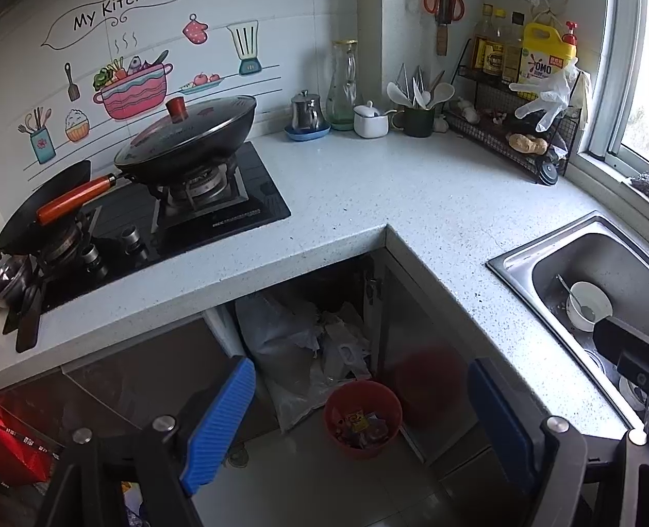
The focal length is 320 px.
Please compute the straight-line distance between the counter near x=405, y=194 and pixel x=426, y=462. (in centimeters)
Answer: Somewhere around 78.9 centimeters.
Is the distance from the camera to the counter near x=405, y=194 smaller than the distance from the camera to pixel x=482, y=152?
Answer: Yes
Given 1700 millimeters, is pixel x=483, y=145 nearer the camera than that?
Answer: Yes
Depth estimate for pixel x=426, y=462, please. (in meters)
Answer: Depth: 0.789 meters.
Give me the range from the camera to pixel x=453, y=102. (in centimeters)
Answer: The depth is 78.7 centimeters.
